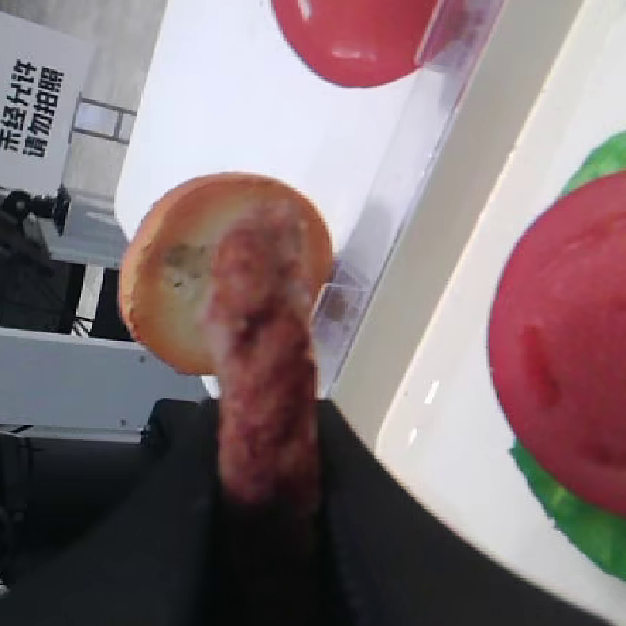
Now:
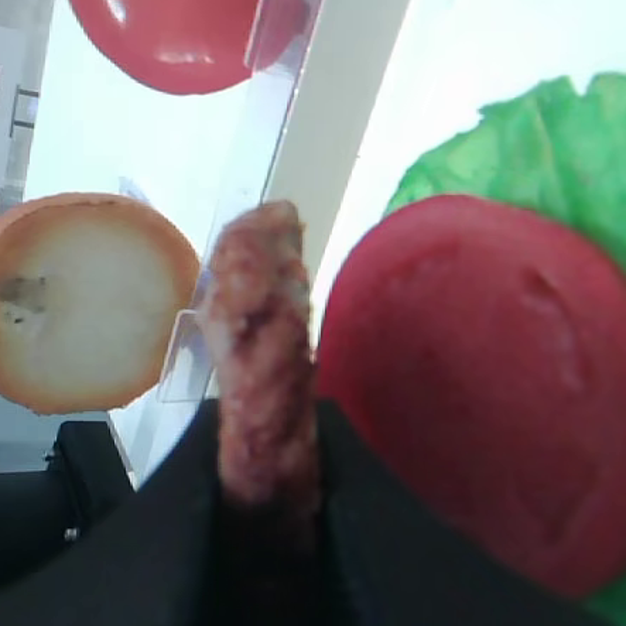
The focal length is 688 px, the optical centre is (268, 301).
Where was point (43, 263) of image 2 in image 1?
[204, 233]
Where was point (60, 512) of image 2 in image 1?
hidden
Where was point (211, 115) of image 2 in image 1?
[342, 113]
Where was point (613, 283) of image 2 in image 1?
out of view
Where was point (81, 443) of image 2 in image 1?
[178, 418]
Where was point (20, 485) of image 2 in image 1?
[123, 452]
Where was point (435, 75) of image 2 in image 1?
[602, 75]
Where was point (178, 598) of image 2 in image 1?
on the gripper
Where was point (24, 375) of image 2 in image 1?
[176, 334]
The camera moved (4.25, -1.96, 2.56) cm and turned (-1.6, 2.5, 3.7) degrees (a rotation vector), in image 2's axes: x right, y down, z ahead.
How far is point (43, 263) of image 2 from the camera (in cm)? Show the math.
Same point in image 1: (204, 233)
Lens distortion: small
With the camera's turn undone = (204, 233) rotated by (1.6, -2.5, -3.7) degrees = (168, 218)
Disparity in x = 168 − 43 = 125 px
Pixels from centre = 168 − 268 = -100 px
Depth = (focal length × move right − pixels from centre × move ahead) ÷ disparity = (688 × 4.25 − (-100) × 2.56) ÷ 125 = (2924 − (-256)) ÷ 125 = 3180 ÷ 125 = 25.4 cm
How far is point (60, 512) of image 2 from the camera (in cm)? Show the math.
Same point in image 1: hidden, so can't triangulate
Depth by eye ≈ 41.2 cm
